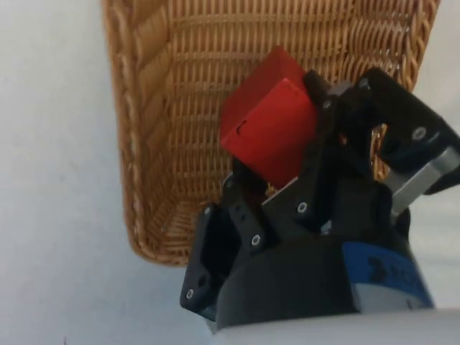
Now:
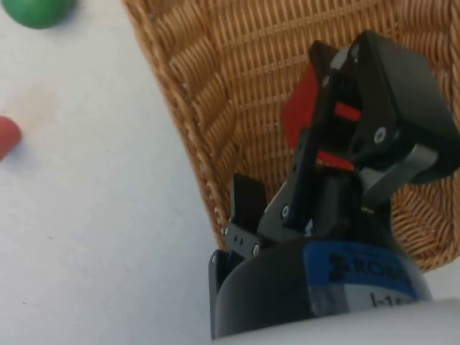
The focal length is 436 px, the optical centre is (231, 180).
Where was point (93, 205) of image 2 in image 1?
out of view
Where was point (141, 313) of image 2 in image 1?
[1, 281]
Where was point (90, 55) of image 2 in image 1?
out of view
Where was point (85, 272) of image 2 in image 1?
out of view
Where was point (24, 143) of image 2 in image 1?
out of view
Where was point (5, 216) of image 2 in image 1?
out of view
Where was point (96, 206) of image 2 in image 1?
out of view
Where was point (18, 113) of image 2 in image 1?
out of view
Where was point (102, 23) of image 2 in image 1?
out of view
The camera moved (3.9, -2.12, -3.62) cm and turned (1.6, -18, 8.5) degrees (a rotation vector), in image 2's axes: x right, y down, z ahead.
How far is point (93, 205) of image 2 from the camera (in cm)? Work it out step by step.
Same point in image 1: out of view, so can't triangulate
Depth: about 41.5 cm
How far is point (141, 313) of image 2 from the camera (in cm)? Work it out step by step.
Same point in image 1: (1, 281)
Lens distortion: small
With the camera's turn undone = (1, 281) rotated by (-1.6, 18, -8.5) degrees = (170, 304)
Shift in x = 170 - 141 = 29 px
Pixels from centre = 170 - 231 = -61 px
Depth = (focal length * move right - pixels from centre * move ahead) / shift = (436 * 3.9 - (-61) * (-3.62)) / 29 = (1700.4 - 220.82) / 29 = 1479.58 / 29 = 51.0 cm
